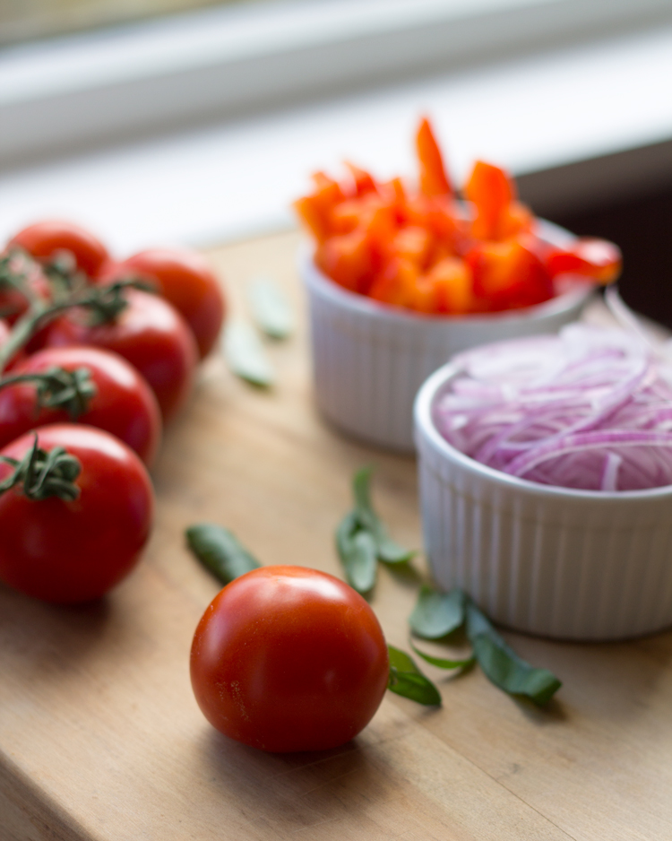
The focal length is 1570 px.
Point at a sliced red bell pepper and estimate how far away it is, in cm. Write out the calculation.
Location: (431, 163)
Edge pixels: (422, 120), (438, 195)
Size in the image = √((438 − 422)² + (195 − 120)²) = 77 px
Actual size ≈ 2.5 cm
Depth = focal length × actual size ÷ size in the image = 1570 × 2.5 ÷ 77 = 51.0 cm
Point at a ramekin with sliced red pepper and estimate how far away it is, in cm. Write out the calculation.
Location: (442, 240)
Edge pixels: (297, 211), (619, 273)
Size in the image = √((619 − 297)² + (273 − 211)²) = 328 px
Actual size ≈ 10.4 cm
Depth = focal length × actual size ÷ size in the image = 1570 × 10.4 ÷ 328 = 49.8 cm
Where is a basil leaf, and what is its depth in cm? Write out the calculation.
Location: (507, 662)
Edge pixels: (467, 622), (547, 701)
Size in the image = √((547 − 467)² + (701 − 622)²) = 112 px
Actual size ≈ 3.0 cm
Depth = focal length × actual size ÷ size in the image = 1570 × 3.0 ÷ 112 = 42.1 cm
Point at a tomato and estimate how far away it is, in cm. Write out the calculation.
Location: (289, 660)
Edge pixels: (193, 647), (388, 672)
Size in the image = √((388 − 193)² + (672 − 647)²) = 197 px
Actual size ≈ 4.8 cm
Depth = focal length × actual size ÷ size in the image = 1570 × 4.8 ÷ 197 = 38.3 cm
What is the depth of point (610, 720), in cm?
40.6
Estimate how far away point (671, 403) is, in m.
0.43
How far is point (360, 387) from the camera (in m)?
0.52
